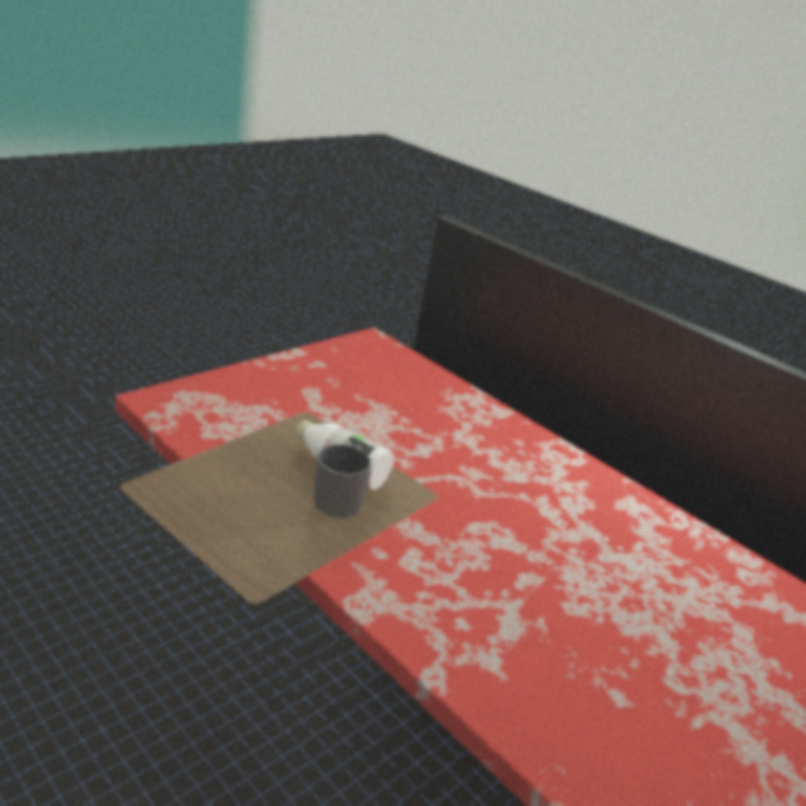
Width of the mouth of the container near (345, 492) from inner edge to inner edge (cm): 6.7 centimetres
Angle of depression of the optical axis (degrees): 29°
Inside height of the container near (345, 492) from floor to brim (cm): 6.9 centimetres
